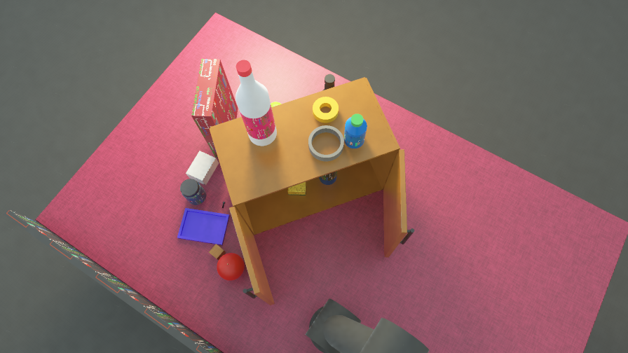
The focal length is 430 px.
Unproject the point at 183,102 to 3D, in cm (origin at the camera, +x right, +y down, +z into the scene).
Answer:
(-47.3, -26.9, 157.6)

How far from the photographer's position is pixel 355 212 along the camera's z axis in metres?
1.41

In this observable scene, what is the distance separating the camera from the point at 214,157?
4.738ft

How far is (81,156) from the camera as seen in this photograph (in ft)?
7.62

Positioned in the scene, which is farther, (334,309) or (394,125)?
(394,125)

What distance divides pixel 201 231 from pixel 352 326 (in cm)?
63.9

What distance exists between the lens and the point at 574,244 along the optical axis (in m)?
1.36

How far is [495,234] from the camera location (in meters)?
1.38

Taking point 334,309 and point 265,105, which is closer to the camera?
point 265,105

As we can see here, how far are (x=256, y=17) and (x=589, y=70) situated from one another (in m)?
1.96

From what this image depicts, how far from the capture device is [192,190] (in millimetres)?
1353

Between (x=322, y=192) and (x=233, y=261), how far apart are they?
0.36 m

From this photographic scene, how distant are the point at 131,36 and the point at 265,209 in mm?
1789

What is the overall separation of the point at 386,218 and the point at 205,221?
581mm

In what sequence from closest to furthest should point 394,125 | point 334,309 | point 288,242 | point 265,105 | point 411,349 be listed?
point 411,349 → point 265,105 → point 334,309 → point 288,242 → point 394,125

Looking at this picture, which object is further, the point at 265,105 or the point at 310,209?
the point at 310,209

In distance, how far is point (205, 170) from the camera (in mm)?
1428

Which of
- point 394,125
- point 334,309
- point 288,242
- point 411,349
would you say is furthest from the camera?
point 394,125

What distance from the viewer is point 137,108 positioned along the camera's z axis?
1571 mm

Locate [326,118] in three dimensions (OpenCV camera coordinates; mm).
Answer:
(34, -156, 1151)

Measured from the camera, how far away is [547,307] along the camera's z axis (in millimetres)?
1295

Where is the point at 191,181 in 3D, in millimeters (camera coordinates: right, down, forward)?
(-385, 17, 1363)

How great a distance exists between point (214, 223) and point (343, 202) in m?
0.42
